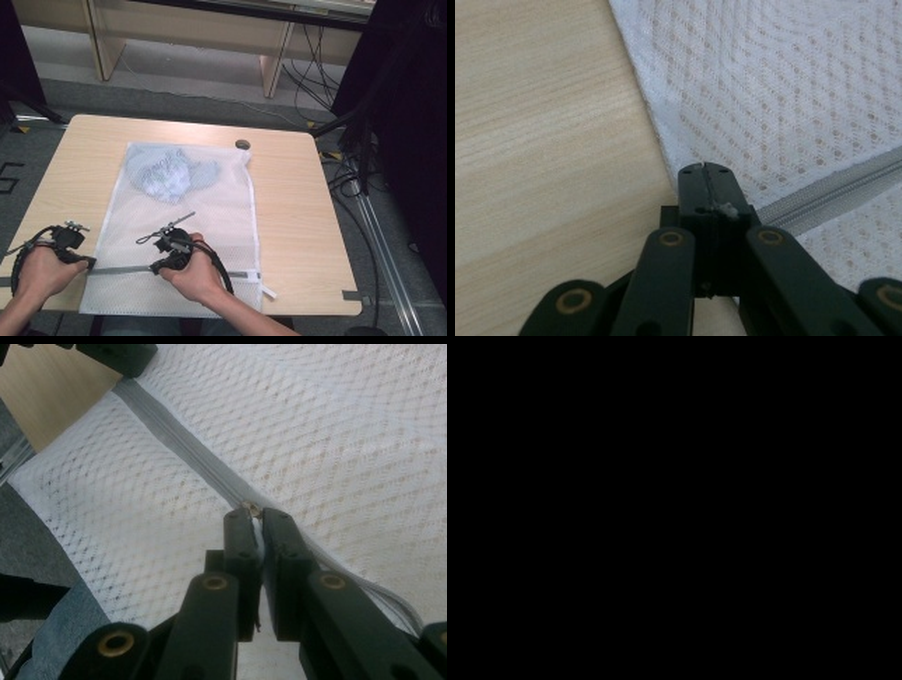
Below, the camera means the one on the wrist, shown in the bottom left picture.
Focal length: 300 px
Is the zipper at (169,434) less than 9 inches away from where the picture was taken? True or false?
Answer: True
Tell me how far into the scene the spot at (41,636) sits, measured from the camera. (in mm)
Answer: 236
